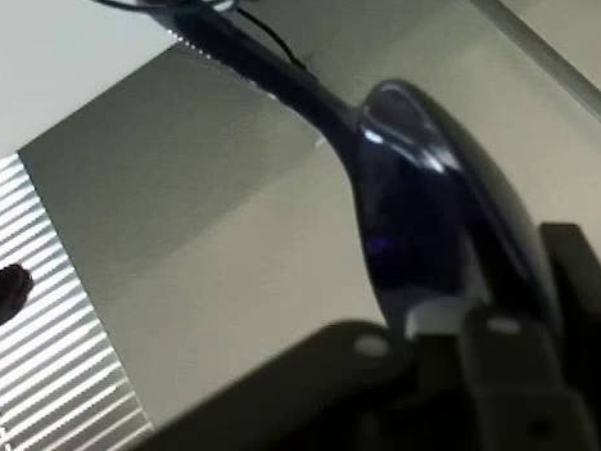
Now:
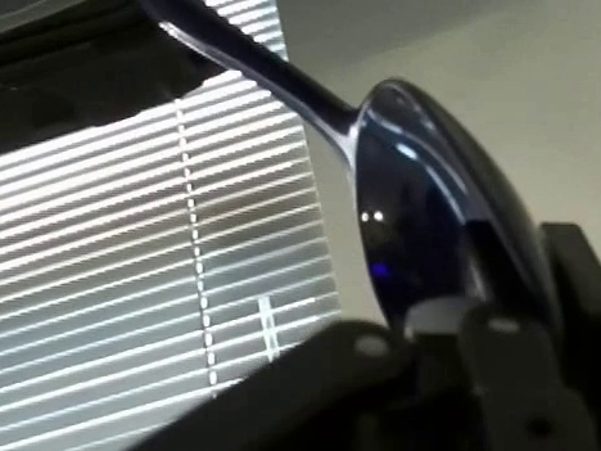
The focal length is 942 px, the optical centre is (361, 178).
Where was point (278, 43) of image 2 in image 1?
[65, 267]
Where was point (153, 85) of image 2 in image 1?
out of view
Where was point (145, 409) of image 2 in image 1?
out of view
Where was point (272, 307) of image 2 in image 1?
out of view
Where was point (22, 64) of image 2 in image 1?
out of view
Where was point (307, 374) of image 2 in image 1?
on the gripper
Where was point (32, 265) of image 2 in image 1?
out of view
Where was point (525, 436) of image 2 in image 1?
on the gripper
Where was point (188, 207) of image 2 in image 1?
out of view
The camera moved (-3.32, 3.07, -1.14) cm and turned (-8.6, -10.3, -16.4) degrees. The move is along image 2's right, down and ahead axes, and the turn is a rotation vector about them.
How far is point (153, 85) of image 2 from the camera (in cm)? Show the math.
In image 1: out of view, so can't triangulate
Estimated depth ≈ 113.5 cm
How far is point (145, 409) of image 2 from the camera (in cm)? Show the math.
In image 1: out of view, so can't triangulate
Estimated depth ≈ 101.1 cm
